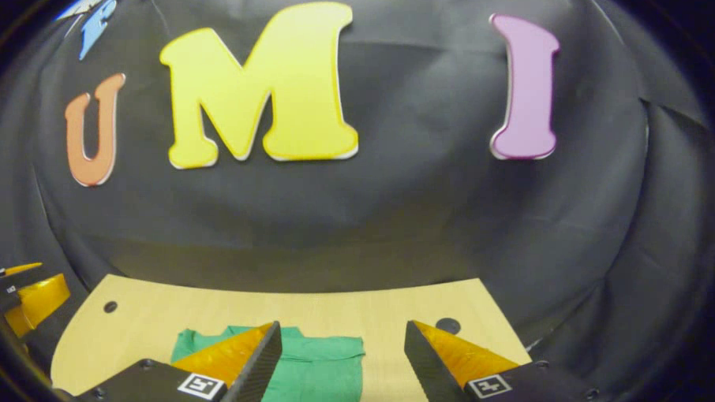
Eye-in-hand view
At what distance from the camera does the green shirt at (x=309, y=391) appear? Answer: 29.4 centimeters.
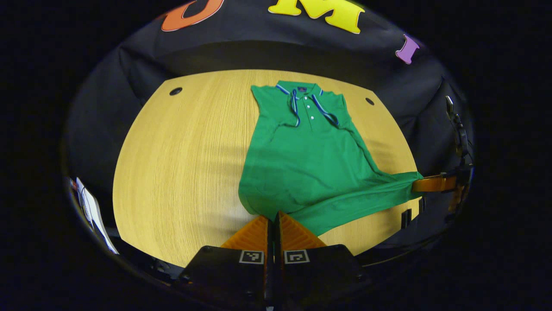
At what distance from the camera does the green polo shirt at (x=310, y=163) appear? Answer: 30.4 centimeters.
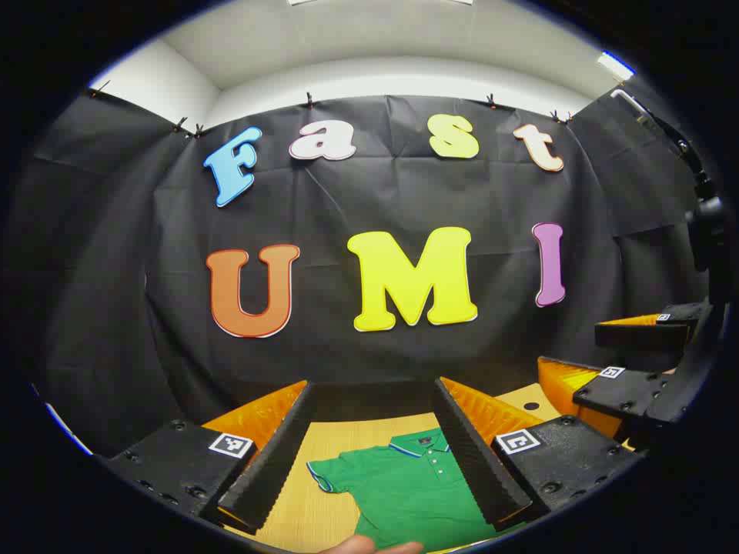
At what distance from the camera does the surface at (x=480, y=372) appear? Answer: 62.1 centimeters.
